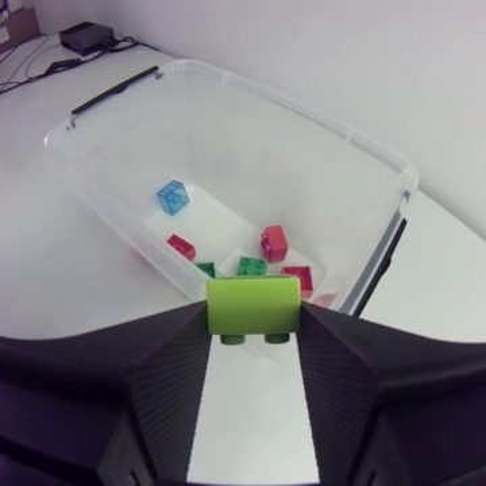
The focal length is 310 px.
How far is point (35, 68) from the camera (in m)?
0.689
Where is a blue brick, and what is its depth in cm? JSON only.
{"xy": [170, 199], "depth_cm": 37.8}
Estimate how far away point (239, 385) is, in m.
0.282
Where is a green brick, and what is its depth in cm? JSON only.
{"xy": [251, 304], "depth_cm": 10.0}
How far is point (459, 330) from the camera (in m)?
0.325
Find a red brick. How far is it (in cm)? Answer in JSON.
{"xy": [273, 242], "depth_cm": 34.5}
